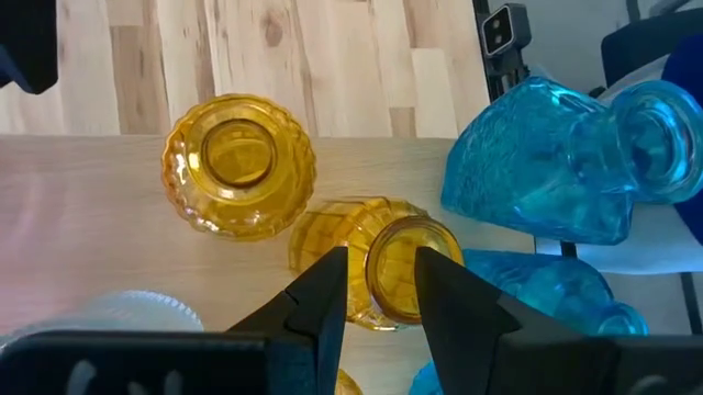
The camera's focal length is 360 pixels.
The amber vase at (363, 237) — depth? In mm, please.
Close to 117 mm.
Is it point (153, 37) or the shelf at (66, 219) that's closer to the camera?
That's the shelf at (66, 219).
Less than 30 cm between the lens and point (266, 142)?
Yes.
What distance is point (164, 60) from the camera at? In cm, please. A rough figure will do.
Around 34 cm.
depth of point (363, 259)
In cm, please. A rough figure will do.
Looks like 11 cm.
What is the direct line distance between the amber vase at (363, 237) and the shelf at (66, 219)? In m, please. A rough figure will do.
approx 0.17 m
